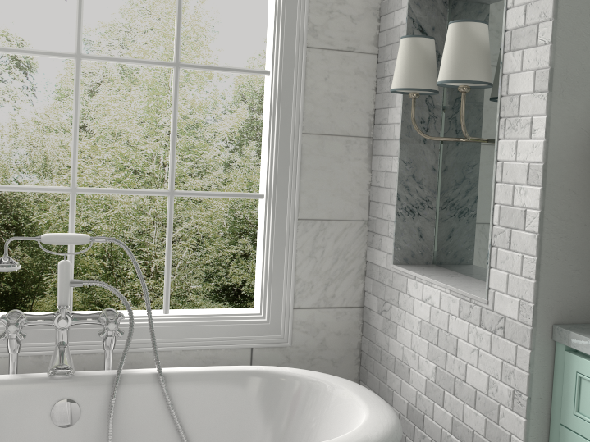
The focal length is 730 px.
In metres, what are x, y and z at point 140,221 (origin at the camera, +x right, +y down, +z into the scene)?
(-1.68, 0.00, 7.95)

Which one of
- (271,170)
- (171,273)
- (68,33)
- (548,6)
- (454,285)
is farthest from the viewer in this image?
(171,273)

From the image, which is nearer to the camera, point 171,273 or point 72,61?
point 72,61

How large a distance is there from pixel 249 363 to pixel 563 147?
165 centimetres

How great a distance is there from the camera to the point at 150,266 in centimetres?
804

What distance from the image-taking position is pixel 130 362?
2.96 meters

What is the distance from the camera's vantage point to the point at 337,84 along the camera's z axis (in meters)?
3.10

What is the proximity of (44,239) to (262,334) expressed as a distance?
0.99 m

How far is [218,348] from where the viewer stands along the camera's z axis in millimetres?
3059

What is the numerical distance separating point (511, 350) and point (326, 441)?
2.00ft

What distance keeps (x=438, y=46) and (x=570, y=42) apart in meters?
0.94

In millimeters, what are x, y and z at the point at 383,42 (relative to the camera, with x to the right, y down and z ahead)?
(380, -767, 3082)

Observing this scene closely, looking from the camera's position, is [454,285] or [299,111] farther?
[299,111]

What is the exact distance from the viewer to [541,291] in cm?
207

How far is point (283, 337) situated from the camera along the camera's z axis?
10.3ft

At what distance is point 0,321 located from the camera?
8.34 ft

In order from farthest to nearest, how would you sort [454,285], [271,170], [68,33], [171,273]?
[171,273] → [68,33] → [271,170] → [454,285]

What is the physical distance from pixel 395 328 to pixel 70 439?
1.28 meters

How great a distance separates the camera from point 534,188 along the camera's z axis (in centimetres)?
207

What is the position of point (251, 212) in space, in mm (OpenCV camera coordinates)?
(-496, -95, 8313)

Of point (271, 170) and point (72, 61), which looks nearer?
point (271, 170)

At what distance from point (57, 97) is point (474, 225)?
5926 mm

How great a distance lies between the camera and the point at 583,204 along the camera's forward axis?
209 centimetres
